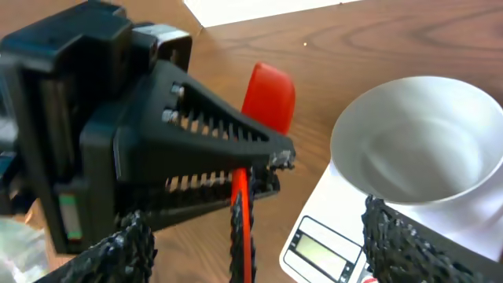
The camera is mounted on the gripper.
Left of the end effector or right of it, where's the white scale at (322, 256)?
right
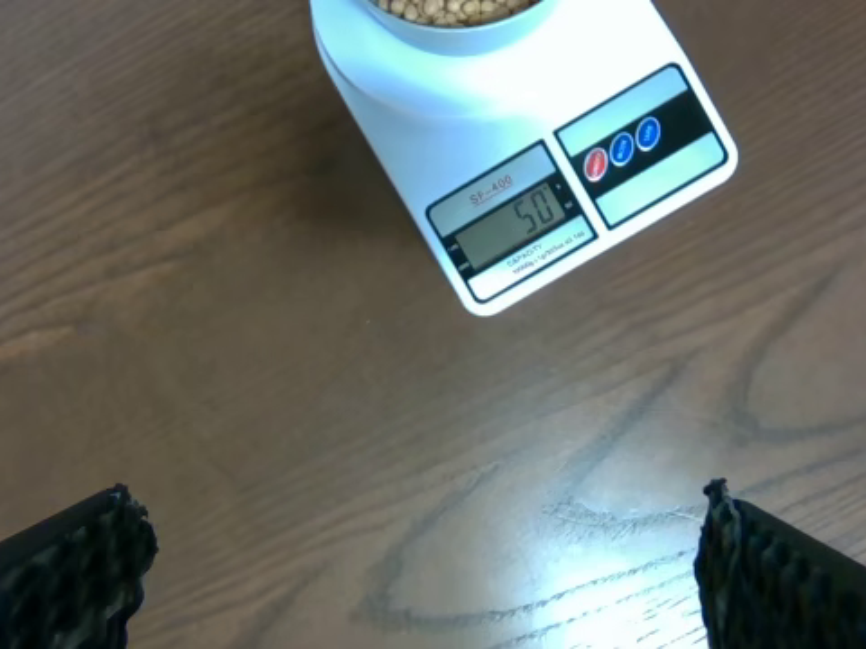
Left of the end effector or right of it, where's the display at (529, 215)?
right
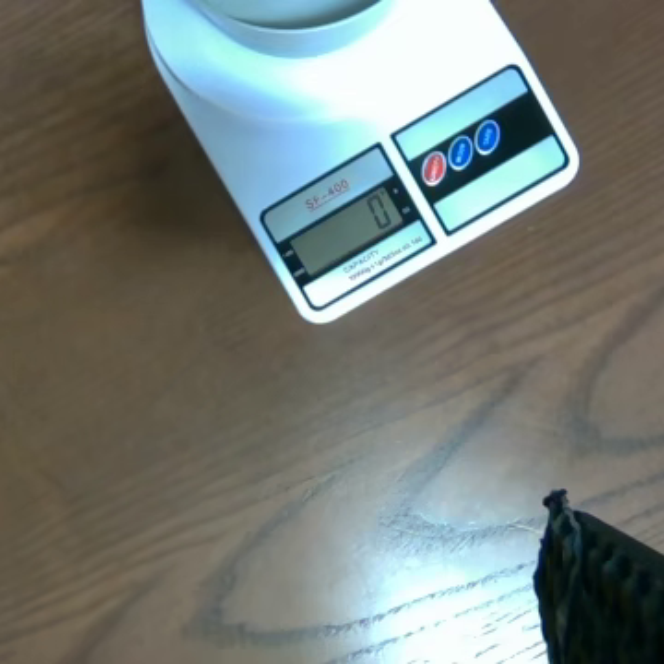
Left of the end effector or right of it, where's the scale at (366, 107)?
right
